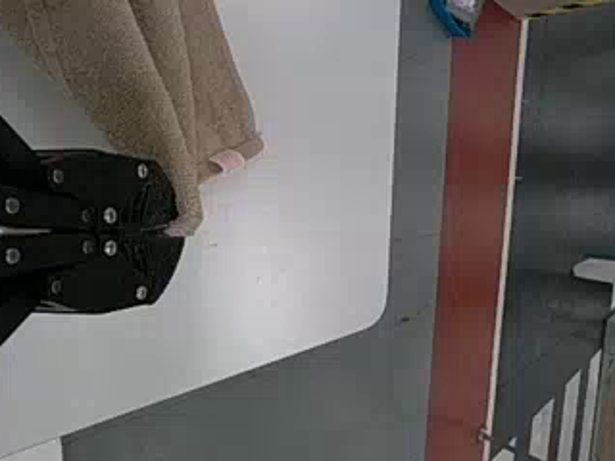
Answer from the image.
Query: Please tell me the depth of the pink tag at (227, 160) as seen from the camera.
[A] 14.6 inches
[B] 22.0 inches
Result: [A] 14.6 inches
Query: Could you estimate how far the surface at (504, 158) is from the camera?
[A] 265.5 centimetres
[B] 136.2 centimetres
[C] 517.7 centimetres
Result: [A] 265.5 centimetres
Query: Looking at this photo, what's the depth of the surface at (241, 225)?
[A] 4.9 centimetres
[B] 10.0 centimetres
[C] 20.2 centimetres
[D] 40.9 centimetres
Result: [D] 40.9 centimetres
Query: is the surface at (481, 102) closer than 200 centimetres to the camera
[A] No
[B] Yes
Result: [A] No
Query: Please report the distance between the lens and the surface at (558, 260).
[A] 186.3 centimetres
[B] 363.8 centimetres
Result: [B] 363.8 centimetres
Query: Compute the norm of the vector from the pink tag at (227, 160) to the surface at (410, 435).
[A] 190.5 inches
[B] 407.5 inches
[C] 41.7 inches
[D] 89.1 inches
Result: [D] 89.1 inches
